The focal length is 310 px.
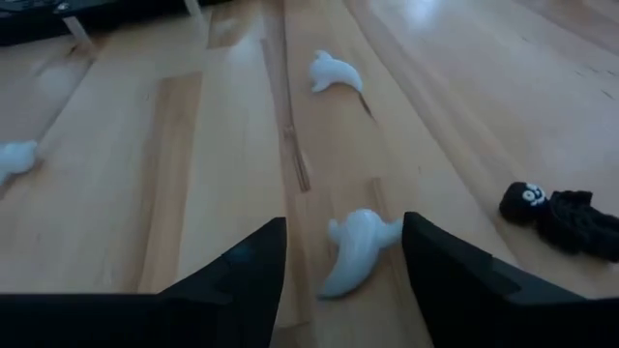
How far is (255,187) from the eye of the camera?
13.6cm

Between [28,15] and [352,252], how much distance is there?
1.217 ft

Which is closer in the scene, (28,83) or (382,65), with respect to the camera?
(382,65)

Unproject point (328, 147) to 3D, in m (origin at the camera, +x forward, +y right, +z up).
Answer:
(0.146, 0.008, 0.013)

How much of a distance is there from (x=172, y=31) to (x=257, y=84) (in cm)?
13.1

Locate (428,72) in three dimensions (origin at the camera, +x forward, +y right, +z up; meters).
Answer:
(0.177, 0.066, 0.058)

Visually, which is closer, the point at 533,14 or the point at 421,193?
the point at 421,193

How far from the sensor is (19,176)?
161 mm

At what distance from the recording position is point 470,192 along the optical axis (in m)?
0.120

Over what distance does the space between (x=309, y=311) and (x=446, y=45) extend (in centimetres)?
17.5

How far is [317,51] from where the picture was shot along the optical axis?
208 millimetres

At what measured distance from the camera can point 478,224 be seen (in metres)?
0.111

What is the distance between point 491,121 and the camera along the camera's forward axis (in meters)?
0.145

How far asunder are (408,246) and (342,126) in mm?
75

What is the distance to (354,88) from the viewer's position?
175 mm

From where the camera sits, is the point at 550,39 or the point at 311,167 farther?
the point at 550,39

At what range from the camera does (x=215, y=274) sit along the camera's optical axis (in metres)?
0.066
